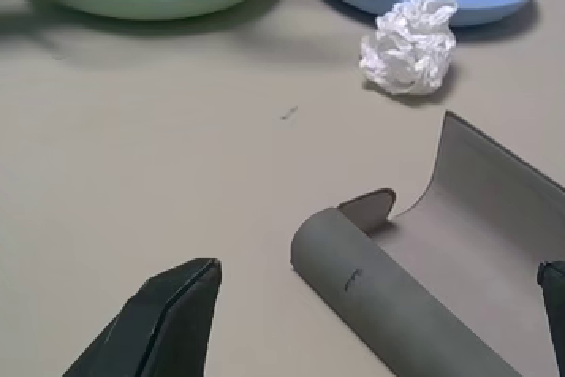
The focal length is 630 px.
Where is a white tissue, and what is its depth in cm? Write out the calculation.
Pixel: (405, 57)
Endpoints: (360, 42), (452, 47)
Size in the image = sqrt((452 - 360)**2 + (47 - 42)**2) = 92 px
Physical size ~ 5.6 cm
Depth = focal length * physical size / size in the image = 630 * 5.6 / 92 = 38.3 cm
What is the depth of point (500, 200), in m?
0.273
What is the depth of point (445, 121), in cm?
27.5
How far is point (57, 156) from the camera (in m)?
0.299
